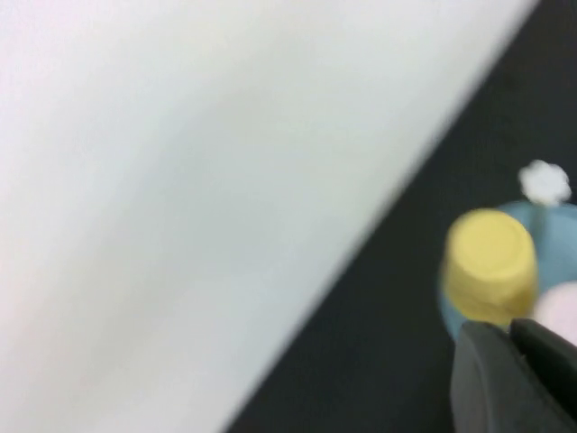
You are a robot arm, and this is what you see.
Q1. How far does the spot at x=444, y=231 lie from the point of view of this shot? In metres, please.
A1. 0.575 m

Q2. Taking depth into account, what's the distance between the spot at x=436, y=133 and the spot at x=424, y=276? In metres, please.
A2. 0.168 m

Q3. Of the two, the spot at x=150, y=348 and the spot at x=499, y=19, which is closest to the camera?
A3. the spot at x=150, y=348

